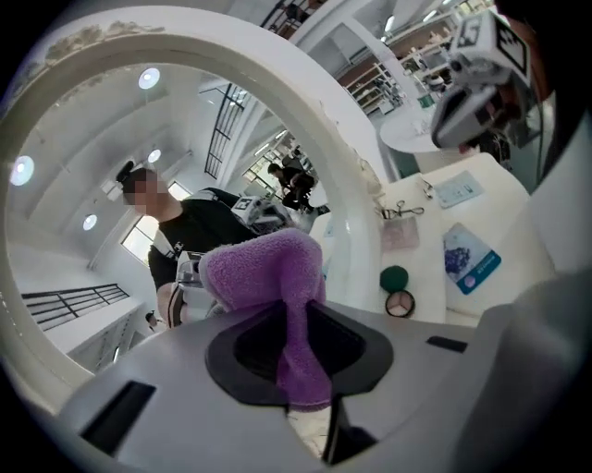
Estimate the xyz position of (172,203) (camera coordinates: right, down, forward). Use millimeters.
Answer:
(-516, -135, 469)

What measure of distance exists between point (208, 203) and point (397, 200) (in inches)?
26.98

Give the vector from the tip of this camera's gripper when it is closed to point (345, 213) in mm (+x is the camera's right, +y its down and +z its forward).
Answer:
(82, -92, 129)

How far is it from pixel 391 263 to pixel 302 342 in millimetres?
250

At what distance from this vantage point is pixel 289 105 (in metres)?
0.202

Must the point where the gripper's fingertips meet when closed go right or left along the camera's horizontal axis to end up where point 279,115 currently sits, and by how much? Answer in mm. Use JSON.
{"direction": "left", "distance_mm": 38}

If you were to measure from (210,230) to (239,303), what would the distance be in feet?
1.659

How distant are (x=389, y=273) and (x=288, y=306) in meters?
0.234

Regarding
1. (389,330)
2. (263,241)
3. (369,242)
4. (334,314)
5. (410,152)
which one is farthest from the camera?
(410,152)

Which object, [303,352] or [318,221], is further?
[318,221]

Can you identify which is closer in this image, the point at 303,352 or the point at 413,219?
the point at 303,352

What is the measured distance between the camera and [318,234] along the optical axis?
2.307 ft

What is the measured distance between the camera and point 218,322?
6.5cm

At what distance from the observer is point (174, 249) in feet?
1.392

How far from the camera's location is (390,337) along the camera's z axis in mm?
46

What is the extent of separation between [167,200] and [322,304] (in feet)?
2.251

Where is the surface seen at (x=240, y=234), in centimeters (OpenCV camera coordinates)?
(-22.0, -0.5, 53.7)

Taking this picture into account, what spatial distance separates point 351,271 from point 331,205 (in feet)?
0.415

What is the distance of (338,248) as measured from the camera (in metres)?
0.243

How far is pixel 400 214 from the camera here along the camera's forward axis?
28.9 centimetres

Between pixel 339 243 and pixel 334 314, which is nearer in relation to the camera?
pixel 334 314

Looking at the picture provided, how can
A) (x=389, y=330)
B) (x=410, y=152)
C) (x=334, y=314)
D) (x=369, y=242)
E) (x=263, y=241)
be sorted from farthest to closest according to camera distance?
1. (x=410, y=152)
2. (x=369, y=242)
3. (x=263, y=241)
4. (x=334, y=314)
5. (x=389, y=330)

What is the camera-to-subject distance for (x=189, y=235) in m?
0.461

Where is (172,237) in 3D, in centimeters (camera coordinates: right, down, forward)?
(-47.1, 0.9, 43.5)

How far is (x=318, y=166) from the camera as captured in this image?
0.252 m

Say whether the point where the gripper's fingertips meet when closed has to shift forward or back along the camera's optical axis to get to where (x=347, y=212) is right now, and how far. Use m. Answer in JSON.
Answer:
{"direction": "forward", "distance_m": 0.127}

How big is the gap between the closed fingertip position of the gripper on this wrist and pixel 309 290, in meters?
0.018
